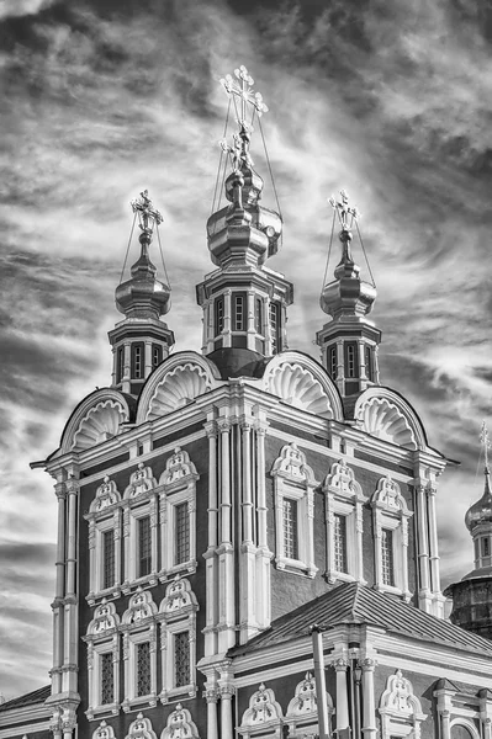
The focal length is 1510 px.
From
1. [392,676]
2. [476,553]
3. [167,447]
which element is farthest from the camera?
[476,553]

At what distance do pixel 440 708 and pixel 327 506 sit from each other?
20.0 ft

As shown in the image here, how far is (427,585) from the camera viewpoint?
34.2 metres

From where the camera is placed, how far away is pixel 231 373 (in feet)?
106

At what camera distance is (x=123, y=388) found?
3594 cm

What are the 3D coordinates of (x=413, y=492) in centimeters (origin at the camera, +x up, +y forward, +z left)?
(-285, 3512, -390)

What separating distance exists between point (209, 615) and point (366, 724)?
498 cm

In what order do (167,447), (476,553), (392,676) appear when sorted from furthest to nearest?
(476,553) > (167,447) > (392,676)

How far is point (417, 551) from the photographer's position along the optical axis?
34.6m

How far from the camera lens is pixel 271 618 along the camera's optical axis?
30.3m

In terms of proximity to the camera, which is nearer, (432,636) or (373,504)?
(432,636)

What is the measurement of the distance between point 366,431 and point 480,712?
313 inches

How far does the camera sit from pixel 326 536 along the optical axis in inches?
1281

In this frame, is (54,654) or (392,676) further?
(54,654)

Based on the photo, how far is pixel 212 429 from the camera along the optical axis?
3161 cm

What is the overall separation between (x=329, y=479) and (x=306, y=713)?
678cm

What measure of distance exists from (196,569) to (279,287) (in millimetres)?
7579

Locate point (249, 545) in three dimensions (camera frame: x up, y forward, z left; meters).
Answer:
(-3.52, 30.31, -0.07)

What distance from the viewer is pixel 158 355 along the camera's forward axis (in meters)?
36.8

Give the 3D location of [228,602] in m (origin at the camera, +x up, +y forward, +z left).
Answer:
(-4.64, 30.03, 0.34)

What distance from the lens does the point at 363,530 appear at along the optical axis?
110 feet

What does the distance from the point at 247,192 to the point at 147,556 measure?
31.3 ft

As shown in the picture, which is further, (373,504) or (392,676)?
(373,504)
